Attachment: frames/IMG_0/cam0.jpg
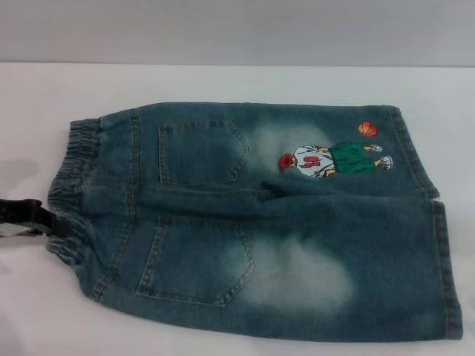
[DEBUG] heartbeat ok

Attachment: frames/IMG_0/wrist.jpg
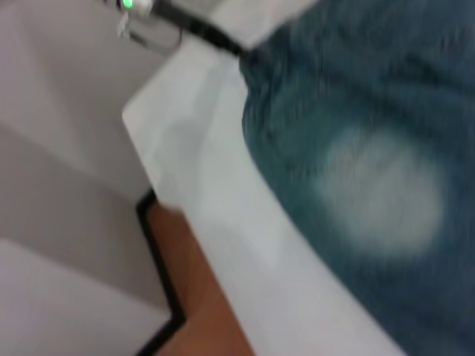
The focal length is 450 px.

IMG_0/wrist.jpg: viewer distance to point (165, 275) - 176 cm
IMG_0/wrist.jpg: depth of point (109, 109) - 176 cm
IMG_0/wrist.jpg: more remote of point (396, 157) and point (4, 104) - point (4, 104)
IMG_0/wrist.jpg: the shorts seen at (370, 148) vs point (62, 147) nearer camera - the shorts seen at (370, 148)
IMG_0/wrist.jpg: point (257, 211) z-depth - 47 cm
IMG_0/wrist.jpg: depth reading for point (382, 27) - 50 cm
